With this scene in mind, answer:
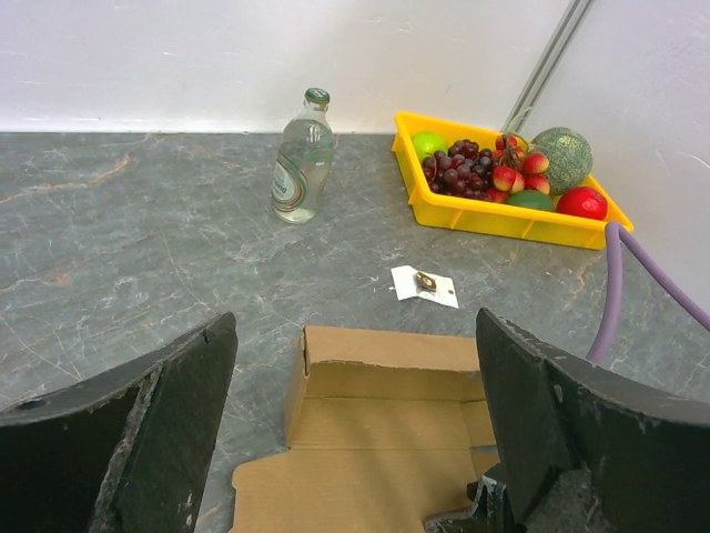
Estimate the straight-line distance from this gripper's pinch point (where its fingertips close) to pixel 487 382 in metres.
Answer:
0.047

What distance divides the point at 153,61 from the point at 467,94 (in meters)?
0.583

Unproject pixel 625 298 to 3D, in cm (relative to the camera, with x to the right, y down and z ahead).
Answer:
(40.2, 4.7, 65.8)

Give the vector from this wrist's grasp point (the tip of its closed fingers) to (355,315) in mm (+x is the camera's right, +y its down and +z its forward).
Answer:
(-5, 35, 343)

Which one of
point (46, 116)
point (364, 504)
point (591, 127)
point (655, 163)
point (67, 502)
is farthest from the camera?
point (591, 127)

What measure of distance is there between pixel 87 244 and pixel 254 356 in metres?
0.222

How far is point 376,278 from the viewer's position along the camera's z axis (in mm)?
541

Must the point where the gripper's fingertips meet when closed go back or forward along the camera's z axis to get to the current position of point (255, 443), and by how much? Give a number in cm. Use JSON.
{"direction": "forward", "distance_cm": 21.6}

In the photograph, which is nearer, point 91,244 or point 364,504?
point 364,504

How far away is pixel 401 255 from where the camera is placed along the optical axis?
582mm

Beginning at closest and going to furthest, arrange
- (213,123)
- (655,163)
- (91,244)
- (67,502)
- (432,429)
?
(67,502), (432,429), (91,244), (213,123), (655,163)

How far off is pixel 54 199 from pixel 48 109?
17.1 cm

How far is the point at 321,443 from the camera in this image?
1.246 ft

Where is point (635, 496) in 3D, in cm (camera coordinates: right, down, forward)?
(4.1, 3.4, 6.4)

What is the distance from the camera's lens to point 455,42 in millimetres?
778

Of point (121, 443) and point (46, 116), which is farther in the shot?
point (46, 116)

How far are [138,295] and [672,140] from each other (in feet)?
2.733

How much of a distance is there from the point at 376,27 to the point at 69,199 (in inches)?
20.17

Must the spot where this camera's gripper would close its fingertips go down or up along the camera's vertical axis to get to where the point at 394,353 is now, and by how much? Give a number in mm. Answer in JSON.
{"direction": "down", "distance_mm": 48}

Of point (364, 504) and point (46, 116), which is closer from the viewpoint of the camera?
point (364, 504)

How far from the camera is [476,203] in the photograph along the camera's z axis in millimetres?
607

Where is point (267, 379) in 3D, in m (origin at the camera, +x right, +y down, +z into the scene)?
(-0.089, 0.105, 0.409)

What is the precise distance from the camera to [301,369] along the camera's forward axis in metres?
0.334

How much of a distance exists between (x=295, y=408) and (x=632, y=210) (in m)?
0.733

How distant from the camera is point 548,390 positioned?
9.2cm

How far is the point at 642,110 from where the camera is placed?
0.755 m

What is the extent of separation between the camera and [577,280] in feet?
2.156
